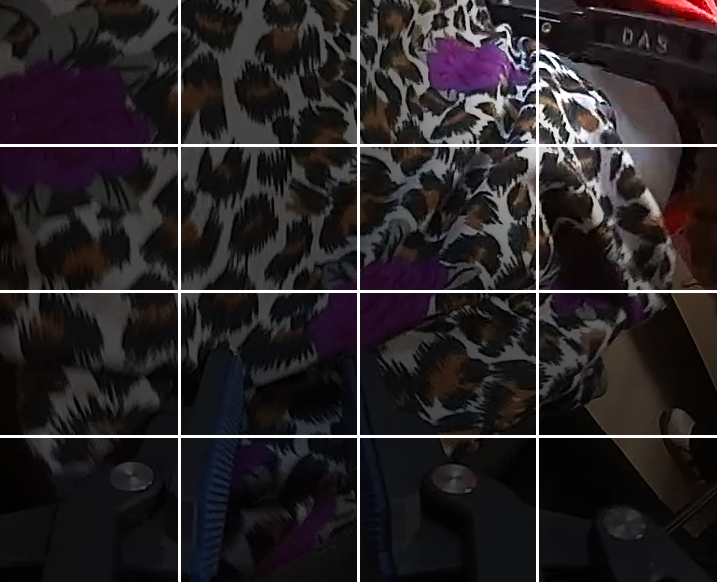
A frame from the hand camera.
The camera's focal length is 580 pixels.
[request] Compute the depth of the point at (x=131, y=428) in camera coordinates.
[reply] 3.9 inches
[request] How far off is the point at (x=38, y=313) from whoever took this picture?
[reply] 3.6 inches
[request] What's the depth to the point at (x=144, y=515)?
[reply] 2.9 inches
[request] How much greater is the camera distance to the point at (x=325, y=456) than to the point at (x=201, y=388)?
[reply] 0.9 inches
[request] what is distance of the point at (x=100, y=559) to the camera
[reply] 2.4 inches
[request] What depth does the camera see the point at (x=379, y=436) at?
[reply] 3.7 inches
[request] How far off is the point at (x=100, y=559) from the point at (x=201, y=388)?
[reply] 1.6 inches
